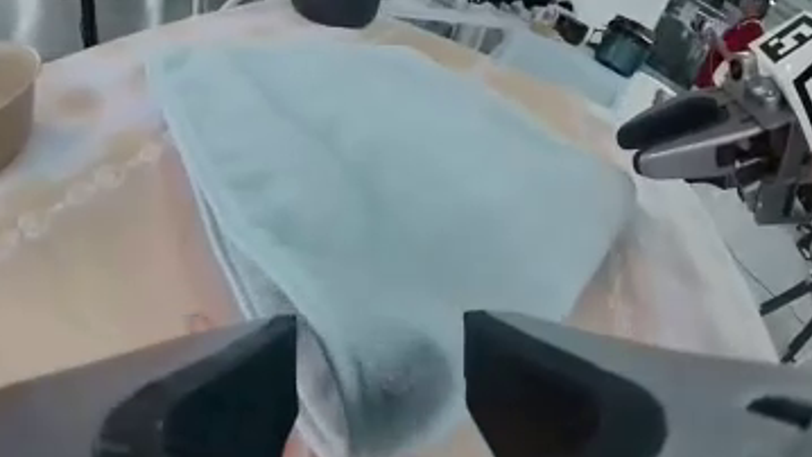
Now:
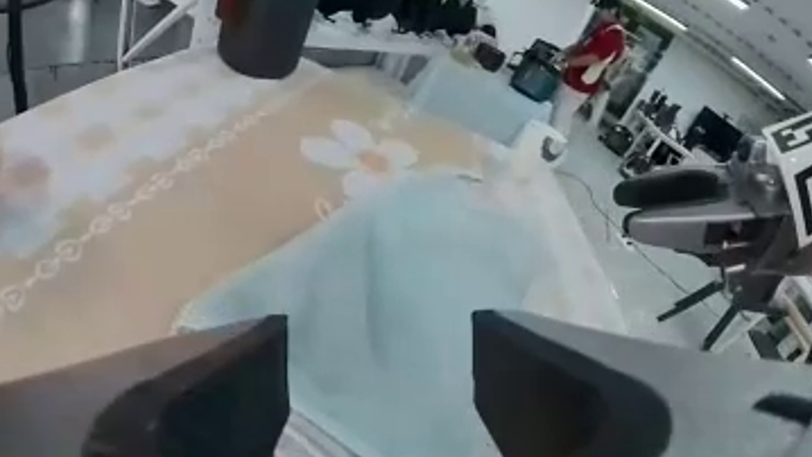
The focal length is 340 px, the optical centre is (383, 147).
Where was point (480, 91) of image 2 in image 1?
[562, 59]
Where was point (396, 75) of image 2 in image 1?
[474, 46]
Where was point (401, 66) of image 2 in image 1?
[478, 38]
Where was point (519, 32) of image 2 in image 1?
[597, 9]
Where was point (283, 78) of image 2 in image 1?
[361, 27]
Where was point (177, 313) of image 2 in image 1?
[227, 253]
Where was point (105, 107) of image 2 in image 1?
[168, 46]
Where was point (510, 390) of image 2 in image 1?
on the gripper
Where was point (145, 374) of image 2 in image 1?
on the gripper
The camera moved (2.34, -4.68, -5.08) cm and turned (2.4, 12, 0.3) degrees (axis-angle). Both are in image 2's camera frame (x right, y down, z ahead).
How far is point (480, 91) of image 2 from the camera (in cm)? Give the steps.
Same point in image 1: (562, 59)
Lens distortion: too large to triangulate
Depth by eye ~ 174.5 cm
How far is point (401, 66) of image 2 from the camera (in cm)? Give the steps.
Same point in image 1: (478, 38)
Lens distortion: small
With the camera's turn undone = (478, 38) rotated by (-2.4, -12, -0.3) degrees = (403, 57)
Disparity in y = 57 - 66 = -9 px, too small to triangulate
Depth by eye ~ 279.0 cm
